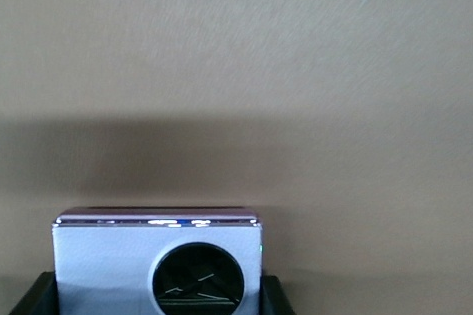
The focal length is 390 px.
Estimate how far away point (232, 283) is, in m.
0.132
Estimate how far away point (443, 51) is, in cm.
13.8
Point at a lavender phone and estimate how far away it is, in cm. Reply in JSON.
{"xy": [157, 288], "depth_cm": 13.3}
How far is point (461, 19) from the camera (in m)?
0.137
